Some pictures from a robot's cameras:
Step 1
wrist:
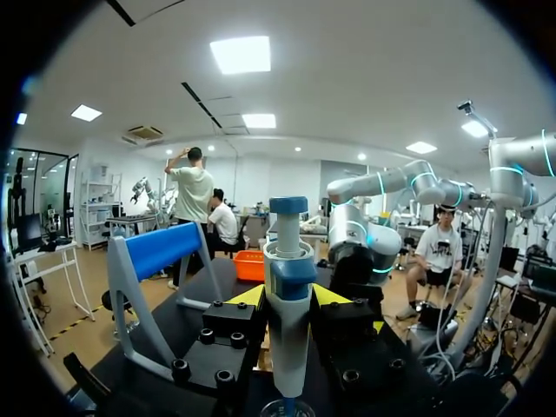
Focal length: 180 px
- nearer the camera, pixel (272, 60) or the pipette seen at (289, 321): pipette seen at (289, 321)
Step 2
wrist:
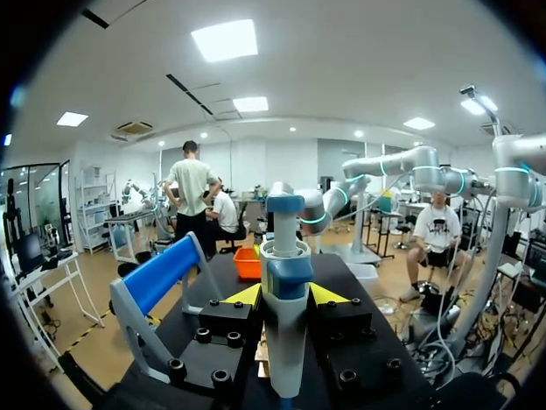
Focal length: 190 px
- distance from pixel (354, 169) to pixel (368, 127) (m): 3.94
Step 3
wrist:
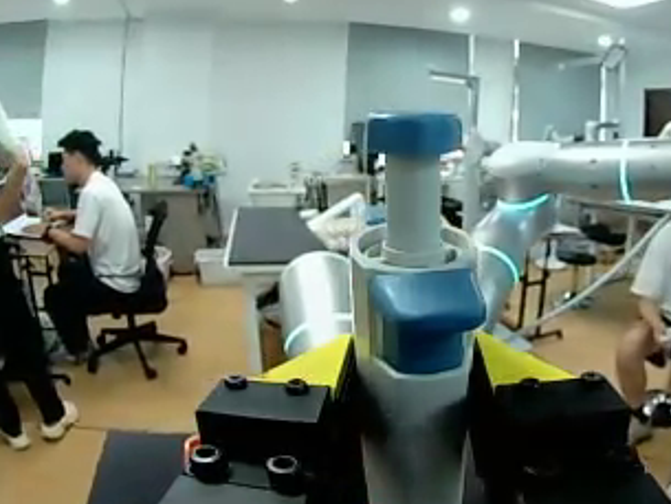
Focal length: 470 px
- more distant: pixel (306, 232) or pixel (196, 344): pixel (196, 344)
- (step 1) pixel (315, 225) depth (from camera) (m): 2.51
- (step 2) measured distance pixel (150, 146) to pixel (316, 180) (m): 5.30
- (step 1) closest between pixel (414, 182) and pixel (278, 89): pixel (414, 182)
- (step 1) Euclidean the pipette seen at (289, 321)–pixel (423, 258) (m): 2.06
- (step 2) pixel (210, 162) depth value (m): 5.55
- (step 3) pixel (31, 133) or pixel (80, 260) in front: pixel (80, 260)
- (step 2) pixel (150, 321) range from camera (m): 1.19
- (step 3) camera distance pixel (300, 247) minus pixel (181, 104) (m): -2.70
